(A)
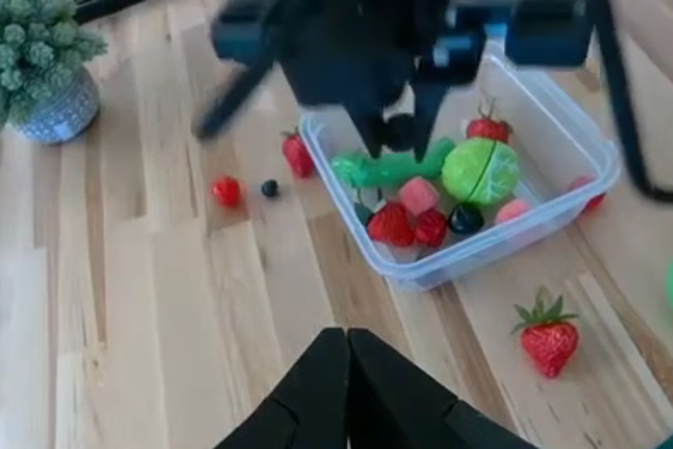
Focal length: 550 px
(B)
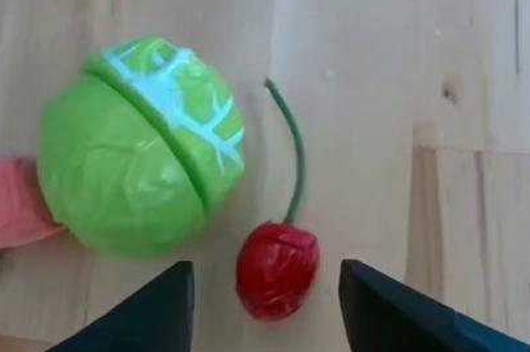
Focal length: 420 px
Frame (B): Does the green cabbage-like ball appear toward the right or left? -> left
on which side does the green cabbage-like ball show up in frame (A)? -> right
